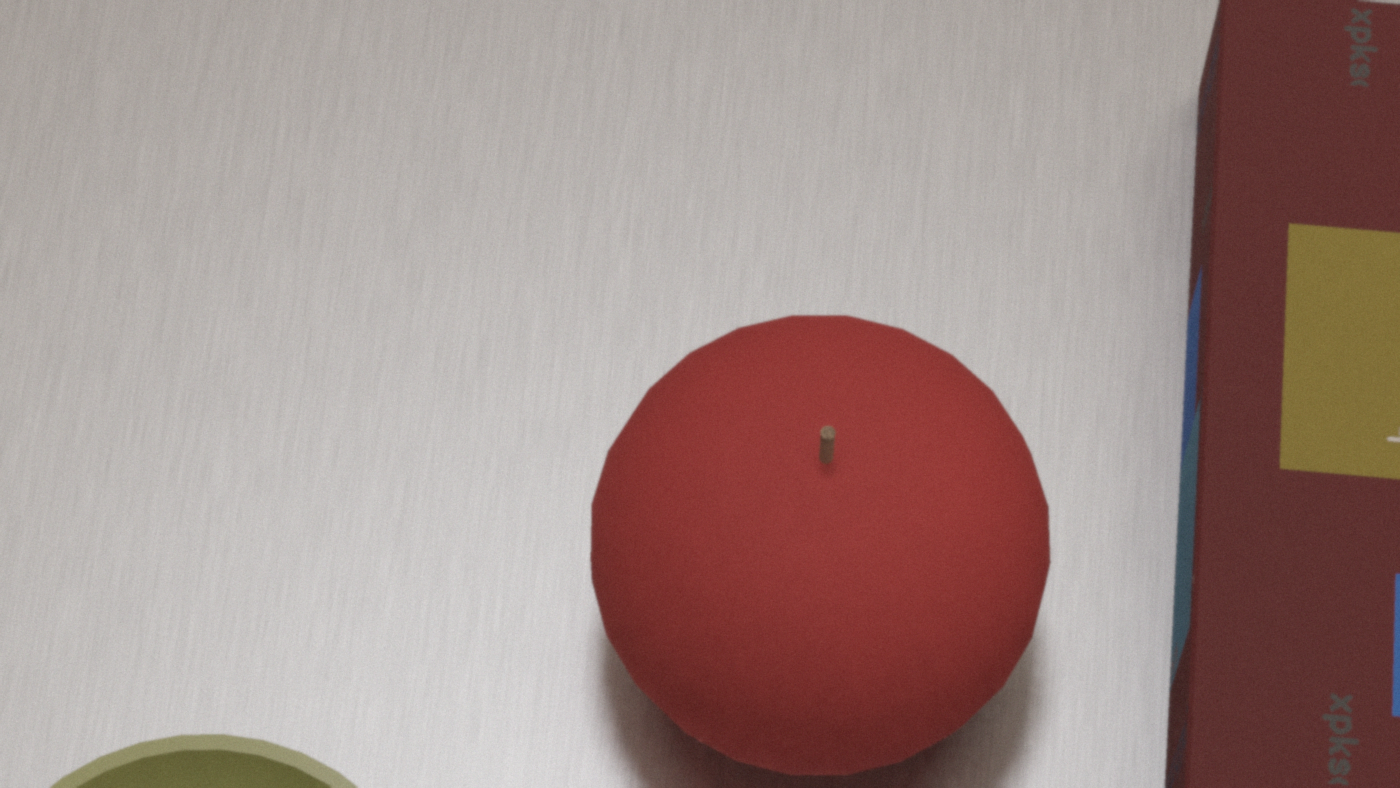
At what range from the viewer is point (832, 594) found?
686 millimetres

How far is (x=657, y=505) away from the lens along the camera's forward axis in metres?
0.698

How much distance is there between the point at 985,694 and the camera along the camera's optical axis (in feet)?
2.337

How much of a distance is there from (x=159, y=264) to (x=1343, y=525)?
0.776 feet

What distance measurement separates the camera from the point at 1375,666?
0.713m

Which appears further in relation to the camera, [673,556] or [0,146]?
[0,146]

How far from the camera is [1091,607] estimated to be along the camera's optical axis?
0.761 metres

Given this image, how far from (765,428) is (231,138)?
0.161 metres

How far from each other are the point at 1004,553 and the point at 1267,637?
53 millimetres

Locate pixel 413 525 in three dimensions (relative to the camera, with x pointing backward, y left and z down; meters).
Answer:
(-0.768, 0.055, 0.025)

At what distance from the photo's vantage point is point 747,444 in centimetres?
69.3

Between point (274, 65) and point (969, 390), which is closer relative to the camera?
point (969, 390)

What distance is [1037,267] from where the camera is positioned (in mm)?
792

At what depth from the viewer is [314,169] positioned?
2.627 ft

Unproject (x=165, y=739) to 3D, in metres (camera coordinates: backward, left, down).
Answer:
(-0.725, 0.096, 0.062)

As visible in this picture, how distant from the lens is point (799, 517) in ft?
2.255

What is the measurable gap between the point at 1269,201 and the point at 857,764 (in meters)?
0.135

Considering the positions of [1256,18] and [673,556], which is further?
[1256,18]

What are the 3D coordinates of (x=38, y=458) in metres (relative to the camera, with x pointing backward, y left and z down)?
(-0.774, 0.127, 0.012)

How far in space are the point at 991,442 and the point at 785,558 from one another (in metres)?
0.045

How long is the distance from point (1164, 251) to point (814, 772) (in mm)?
141
